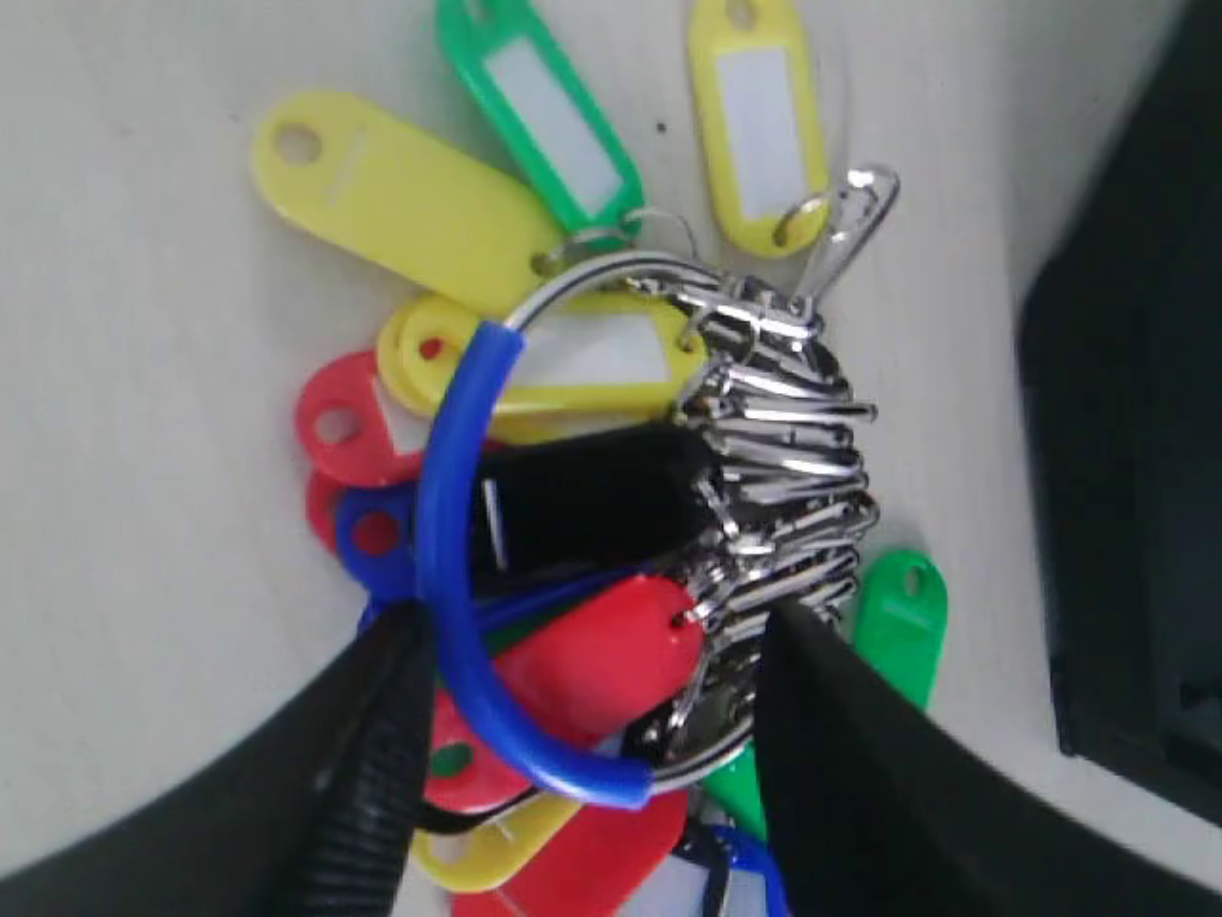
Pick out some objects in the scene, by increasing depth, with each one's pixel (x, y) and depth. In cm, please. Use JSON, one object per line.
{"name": "metal key ring", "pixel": [447, 478], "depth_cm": 12.4}
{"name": "yellow key tag", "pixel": [340, 169], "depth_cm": 13.4}
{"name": "red key tag", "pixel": [621, 654], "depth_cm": 13.9}
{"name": "red key tag", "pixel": [348, 425], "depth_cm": 14.0}
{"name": "red key tag", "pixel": [323, 495], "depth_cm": 14.2}
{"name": "green key tag", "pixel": [552, 127], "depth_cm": 14.4}
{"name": "yellow key tag", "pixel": [610, 352], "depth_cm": 14.4}
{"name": "yellow key tag", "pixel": [495, 851], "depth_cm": 15.3}
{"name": "metal key ring", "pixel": [703, 314], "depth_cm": 15.3}
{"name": "metal key ring", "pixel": [638, 216], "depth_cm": 15.4}
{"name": "red key tag", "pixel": [592, 866], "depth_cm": 15.6}
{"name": "yellow key tag", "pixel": [751, 65], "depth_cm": 16.4}
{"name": "metal key ring", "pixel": [812, 203], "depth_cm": 16.7}
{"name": "green key tag", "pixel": [900, 631], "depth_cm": 18.9}

